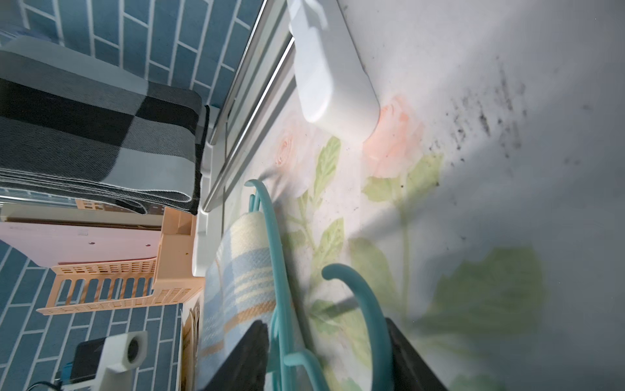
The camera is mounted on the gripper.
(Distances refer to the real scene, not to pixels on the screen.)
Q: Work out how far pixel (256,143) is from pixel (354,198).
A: 9.8 inches.
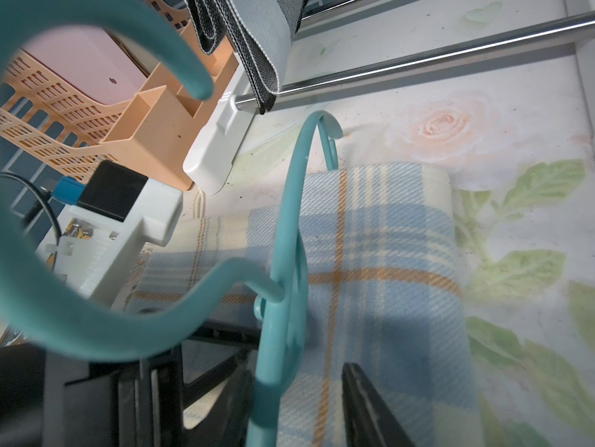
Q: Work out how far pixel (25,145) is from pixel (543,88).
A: 26.3 inches.
